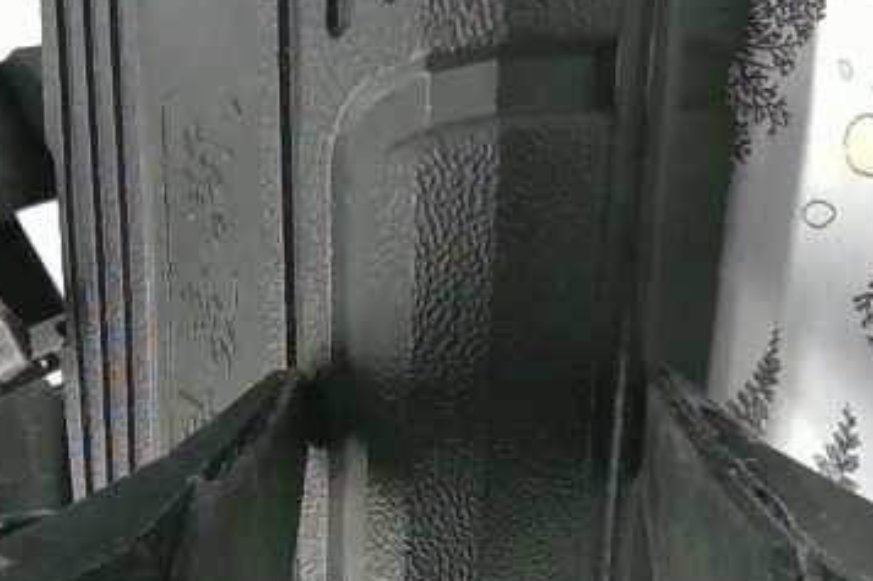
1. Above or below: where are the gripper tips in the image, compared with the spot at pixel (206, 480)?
above
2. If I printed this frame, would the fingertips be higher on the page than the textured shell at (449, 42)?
no
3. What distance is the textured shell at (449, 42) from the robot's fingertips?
around 5.7cm
